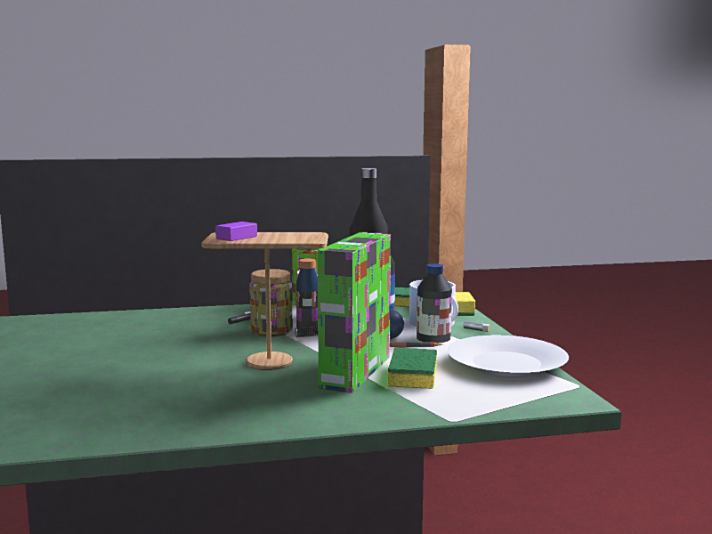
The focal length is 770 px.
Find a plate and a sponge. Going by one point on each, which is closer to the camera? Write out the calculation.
Plate: at (507, 354), depth: about 131.0 cm
Sponge: at (412, 368), depth: about 116.6 cm
Compare the depths: 116.6 < 131.0
Closer: sponge
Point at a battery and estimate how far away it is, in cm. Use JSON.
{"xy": [476, 326], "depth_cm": 146.4}
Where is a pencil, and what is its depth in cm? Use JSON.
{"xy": [415, 344], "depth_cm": 136.0}
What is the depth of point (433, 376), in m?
1.157
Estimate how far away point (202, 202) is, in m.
1.836
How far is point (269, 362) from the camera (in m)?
1.257
